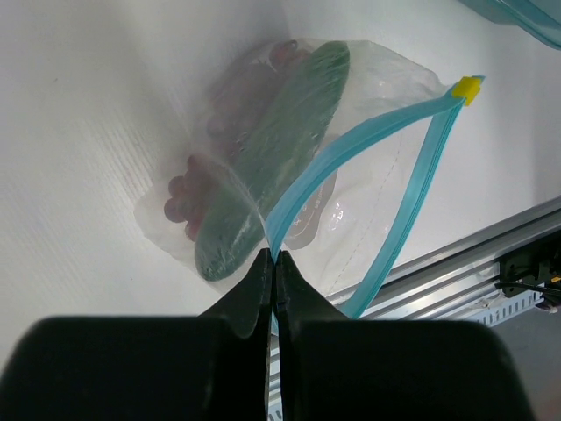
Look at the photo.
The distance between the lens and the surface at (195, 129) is 30 cm.
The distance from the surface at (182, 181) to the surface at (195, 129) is 5 cm.
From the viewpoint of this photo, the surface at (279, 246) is 13 cm away.
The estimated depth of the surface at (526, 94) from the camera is 37 cm.
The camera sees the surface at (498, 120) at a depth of 37 cm.
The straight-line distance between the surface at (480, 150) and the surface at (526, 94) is 7 cm.
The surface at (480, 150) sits 38 cm from the camera.
